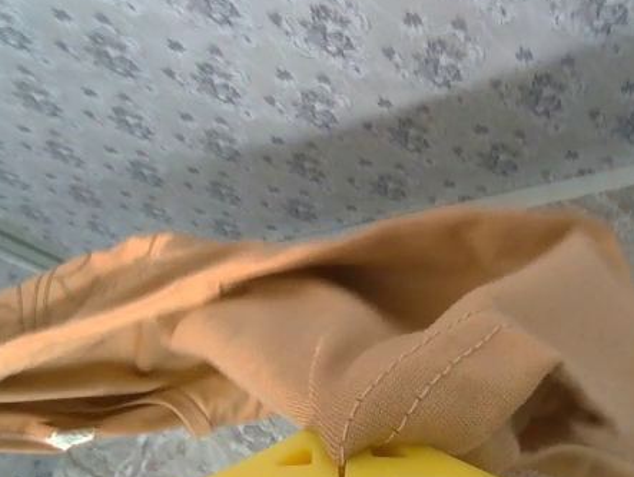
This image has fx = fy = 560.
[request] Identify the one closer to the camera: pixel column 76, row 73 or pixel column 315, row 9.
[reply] pixel column 315, row 9
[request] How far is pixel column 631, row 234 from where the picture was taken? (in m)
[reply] 0.439 m
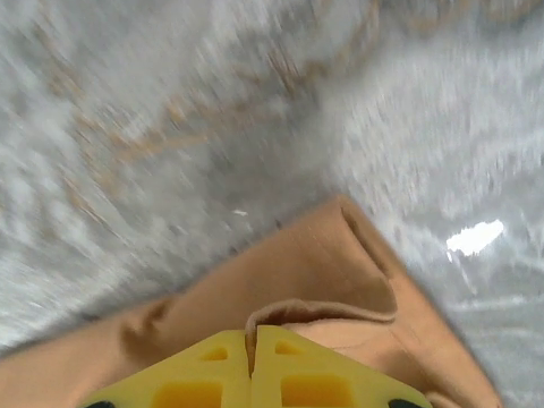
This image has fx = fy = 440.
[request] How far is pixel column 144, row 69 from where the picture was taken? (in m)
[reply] 0.138 m
